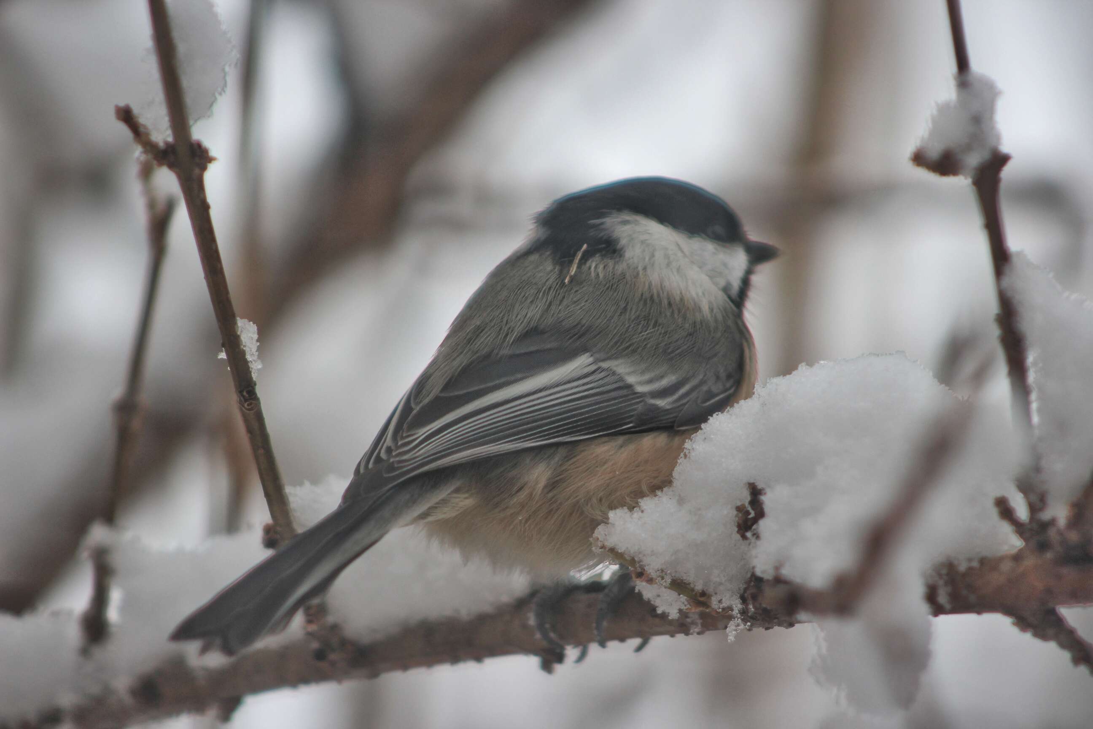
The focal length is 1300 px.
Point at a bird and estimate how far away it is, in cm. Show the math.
Location: (542, 400)
Edge pixels: (223, 649), (743, 230)
Span in the image = √((743 - 223)² + (649 - 230)²) = 668 px
Physical span ≈ 12.1 cm
Distance from the camera = focal length × physical span / span in the image = 1300 × 12.1 / 668 = 23.5 cm
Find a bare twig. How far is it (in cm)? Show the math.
Location: (128, 399)
Edge pixels: (89, 648), (154, 163)
Span in the image = √((154 - 89)² + (648 - 163)²) = 489 px
Physical span ≈ 8.0 cm
Distance from the camera = focal length × physical span / span in the image = 1300 × 8.0 / 489 = 21.3 cm
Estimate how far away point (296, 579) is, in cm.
19.0
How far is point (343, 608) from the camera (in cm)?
22.5
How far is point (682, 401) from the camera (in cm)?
23.9
